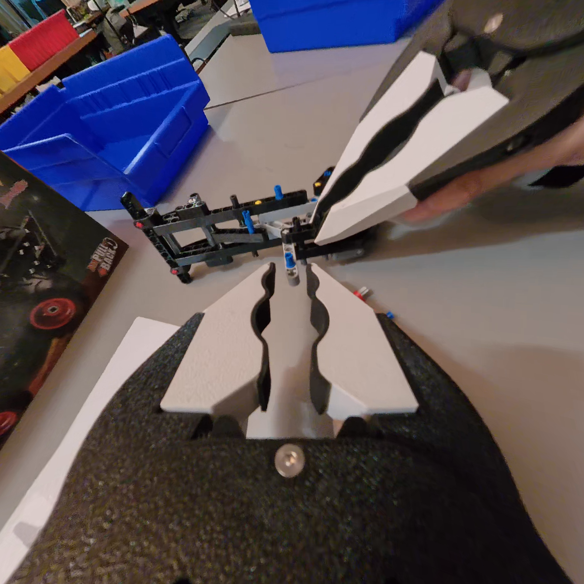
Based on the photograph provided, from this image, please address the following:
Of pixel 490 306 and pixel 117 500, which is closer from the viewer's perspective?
pixel 117 500

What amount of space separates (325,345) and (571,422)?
12.8cm

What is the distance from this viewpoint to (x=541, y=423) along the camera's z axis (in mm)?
115

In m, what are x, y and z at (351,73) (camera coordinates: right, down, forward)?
(0.082, -0.301, 0.338)

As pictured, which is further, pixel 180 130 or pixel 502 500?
pixel 180 130

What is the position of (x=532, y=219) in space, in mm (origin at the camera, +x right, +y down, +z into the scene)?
(159, -48, 162)

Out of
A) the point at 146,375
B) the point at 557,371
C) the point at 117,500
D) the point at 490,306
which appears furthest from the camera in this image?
the point at 490,306

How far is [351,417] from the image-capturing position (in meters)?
0.06

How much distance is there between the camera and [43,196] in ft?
0.72

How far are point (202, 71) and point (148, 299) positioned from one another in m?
0.60

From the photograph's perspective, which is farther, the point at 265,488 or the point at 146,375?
the point at 146,375

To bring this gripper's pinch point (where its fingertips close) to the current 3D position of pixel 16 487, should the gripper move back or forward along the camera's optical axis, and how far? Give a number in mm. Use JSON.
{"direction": "forward", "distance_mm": 30}

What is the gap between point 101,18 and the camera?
3.17 meters

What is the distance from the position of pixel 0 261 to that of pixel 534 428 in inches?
14.47

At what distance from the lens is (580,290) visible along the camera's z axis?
135 millimetres

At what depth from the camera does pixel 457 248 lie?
169mm

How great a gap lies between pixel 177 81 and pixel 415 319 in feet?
1.49

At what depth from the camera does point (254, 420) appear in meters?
0.15

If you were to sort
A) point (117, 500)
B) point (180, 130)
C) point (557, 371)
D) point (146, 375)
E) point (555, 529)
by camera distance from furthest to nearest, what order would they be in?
point (180, 130), point (557, 371), point (555, 529), point (146, 375), point (117, 500)

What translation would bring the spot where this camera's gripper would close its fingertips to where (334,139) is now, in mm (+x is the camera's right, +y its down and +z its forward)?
(47, -155, 121)

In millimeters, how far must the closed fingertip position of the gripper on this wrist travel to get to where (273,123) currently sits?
283

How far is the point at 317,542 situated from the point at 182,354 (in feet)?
0.19

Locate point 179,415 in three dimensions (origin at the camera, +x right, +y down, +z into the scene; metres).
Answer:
(-0.028, 0.031, 0.062)

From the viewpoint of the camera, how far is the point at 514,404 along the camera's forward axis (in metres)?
0.12

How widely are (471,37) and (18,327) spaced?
352 millimetres

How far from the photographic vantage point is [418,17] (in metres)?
0.36

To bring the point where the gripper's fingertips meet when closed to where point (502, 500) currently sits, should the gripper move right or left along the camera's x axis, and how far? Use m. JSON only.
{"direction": "right", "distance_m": 0.041}
